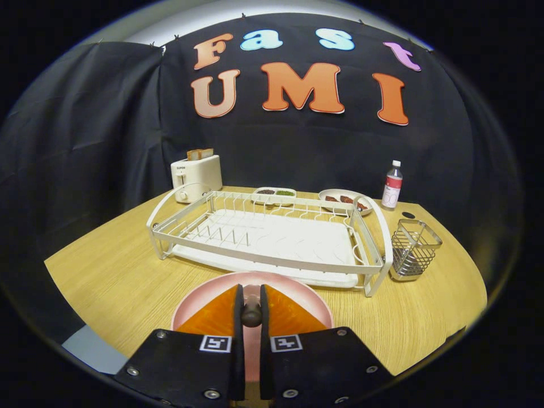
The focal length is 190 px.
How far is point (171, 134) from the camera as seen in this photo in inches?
30.40

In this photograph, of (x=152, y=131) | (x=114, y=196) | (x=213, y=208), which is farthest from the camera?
(x=152, y=131)

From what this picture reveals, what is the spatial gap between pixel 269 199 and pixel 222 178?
0.48 meters

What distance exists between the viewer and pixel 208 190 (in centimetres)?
57.5

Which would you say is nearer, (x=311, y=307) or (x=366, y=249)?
(x=311, y=307)

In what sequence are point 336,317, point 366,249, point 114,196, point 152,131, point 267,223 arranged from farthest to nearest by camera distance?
point 152,131, point 114,196, point 267,223, point 366,249, point 336,317

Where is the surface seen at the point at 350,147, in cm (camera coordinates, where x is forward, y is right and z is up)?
(67.1, 32.1, 26.2)

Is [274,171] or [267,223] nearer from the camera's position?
[267,223]

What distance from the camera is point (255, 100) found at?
67.8 cm

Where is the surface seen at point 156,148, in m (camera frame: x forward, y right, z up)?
(0.748, -0.558, 0.323)

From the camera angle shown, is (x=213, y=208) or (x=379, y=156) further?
(x=379, y=156)

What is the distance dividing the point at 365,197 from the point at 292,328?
12.82 inches

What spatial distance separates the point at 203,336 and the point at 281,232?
332 mm

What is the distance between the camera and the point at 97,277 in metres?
0.20

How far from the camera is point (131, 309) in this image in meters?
0.16

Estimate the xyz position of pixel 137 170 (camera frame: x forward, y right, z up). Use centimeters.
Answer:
(69.0, -61.6, 19.2)

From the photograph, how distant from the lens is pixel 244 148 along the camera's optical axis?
0.77 metres

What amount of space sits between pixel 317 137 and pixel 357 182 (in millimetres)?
263

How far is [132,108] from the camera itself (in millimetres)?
584

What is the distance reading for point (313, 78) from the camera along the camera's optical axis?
587 millimetres

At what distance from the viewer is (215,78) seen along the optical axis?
65.9 centimetres

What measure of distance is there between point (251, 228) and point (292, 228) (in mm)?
88

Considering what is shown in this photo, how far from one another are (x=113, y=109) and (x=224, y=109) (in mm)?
542
